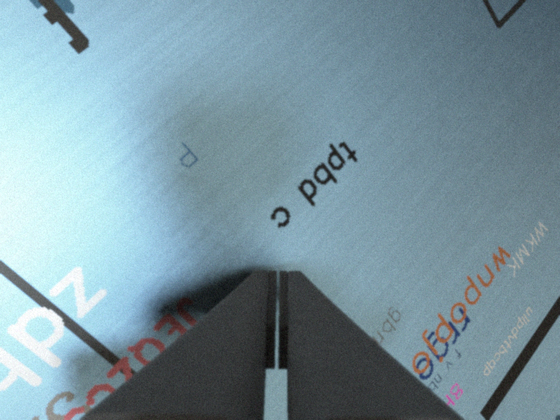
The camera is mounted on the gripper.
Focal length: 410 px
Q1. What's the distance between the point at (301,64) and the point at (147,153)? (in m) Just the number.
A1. 0.052

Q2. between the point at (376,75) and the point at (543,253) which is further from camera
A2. point at (543,253)

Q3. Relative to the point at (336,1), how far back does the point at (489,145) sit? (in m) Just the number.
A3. 0.028

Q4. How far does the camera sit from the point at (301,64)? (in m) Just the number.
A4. 0.121

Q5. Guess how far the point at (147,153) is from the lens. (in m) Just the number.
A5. 0.105

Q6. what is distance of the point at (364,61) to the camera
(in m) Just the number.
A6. 0.129

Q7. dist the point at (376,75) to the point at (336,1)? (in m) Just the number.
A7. 0.026

